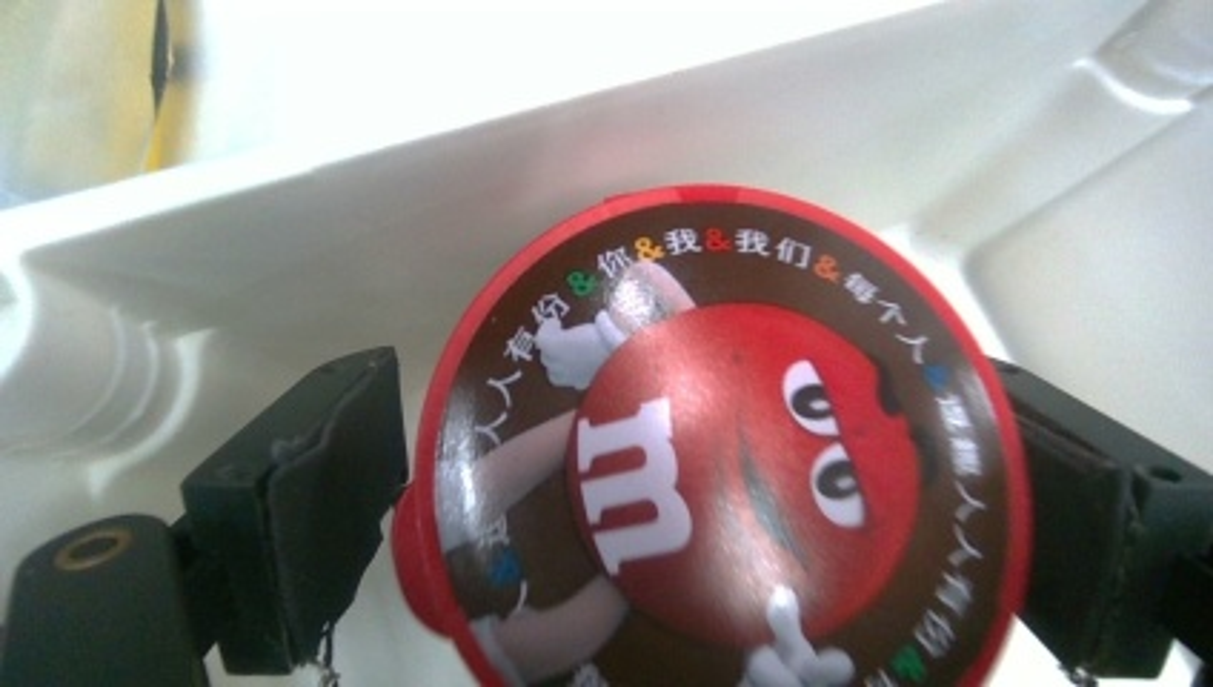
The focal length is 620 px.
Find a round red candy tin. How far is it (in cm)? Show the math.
Position in the image: (716, 485)
Edges: (419, 436), (1017, 436)
Apparent size = 1017 - 419 = 598 px
Real size ≈ 6.0 cm
Distance from the camera = focal length * real size / apparent size = 620 * 6.0 / 598 = 6.2 cm
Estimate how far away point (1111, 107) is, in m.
0.110
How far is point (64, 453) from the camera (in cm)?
6.9
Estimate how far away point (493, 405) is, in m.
0.063
